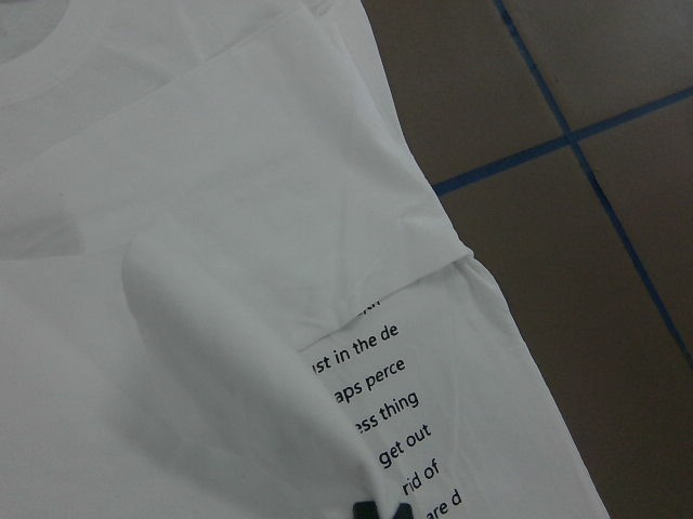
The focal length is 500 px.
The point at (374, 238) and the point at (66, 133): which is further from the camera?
The point at (374, 238)
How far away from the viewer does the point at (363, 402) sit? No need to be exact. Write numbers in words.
Thirty-one centimetres
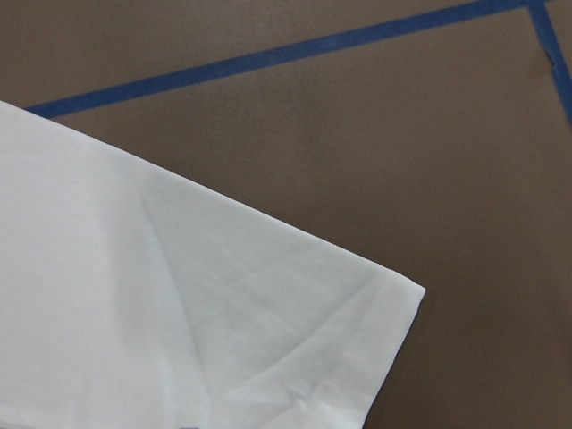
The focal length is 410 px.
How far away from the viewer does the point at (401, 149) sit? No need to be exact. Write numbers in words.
Twenty-three centimetres
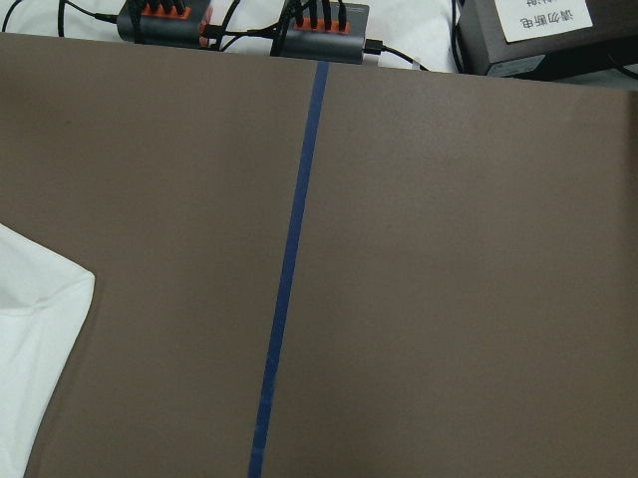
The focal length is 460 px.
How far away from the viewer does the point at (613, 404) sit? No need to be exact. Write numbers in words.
Thirty-four centimetres
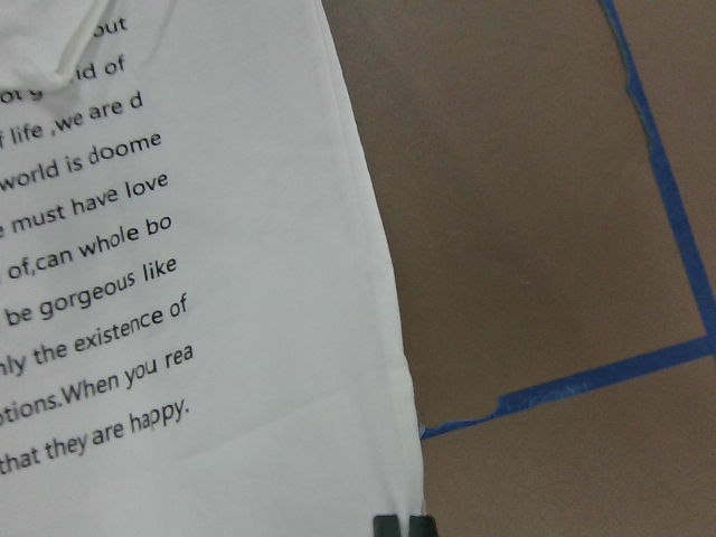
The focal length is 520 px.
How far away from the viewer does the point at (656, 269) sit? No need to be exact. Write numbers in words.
Twenty-seven centimetres
